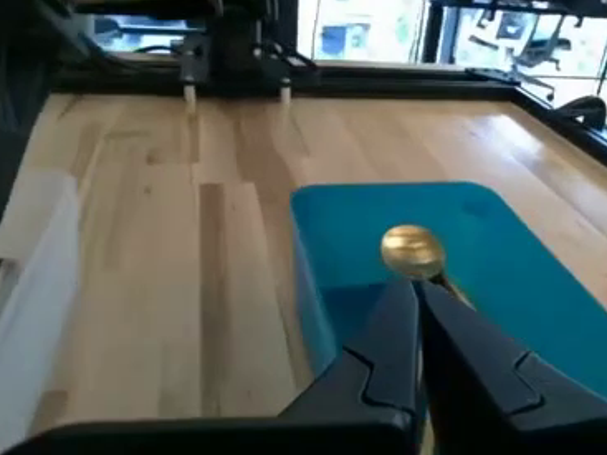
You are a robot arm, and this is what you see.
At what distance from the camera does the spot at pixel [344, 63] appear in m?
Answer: The spot at pixel [344, 63] lies at roughly 0.756 m from the camera.
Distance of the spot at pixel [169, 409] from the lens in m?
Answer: The camera is separated from the spot at pixel [169, 409] by 0.256 m.
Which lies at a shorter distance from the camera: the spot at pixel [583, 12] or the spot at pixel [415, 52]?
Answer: Between the spot at pixel [583, 12] and the spot at pixel [415, 52], the one more in the foreground is the spot at pixel [583, 12].
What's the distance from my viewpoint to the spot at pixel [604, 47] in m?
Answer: The distance from the camera to the spot at pixel [604, 47] is 3.089 m.
